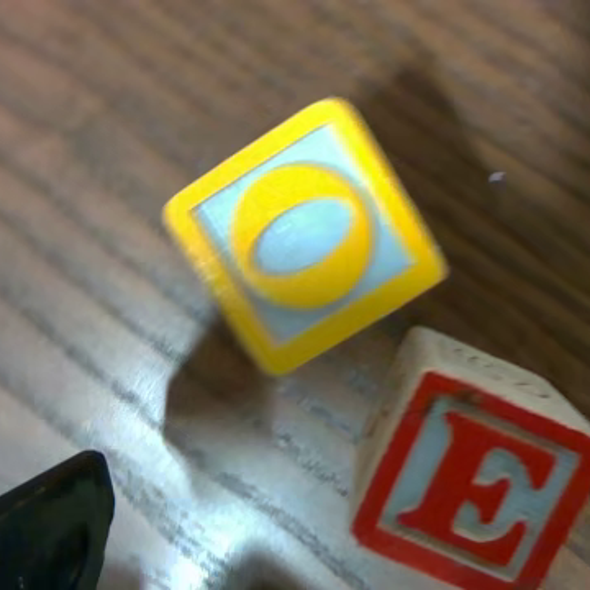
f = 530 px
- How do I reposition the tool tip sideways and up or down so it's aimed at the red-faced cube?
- right: 0.8 inches; up: 0.8 inches
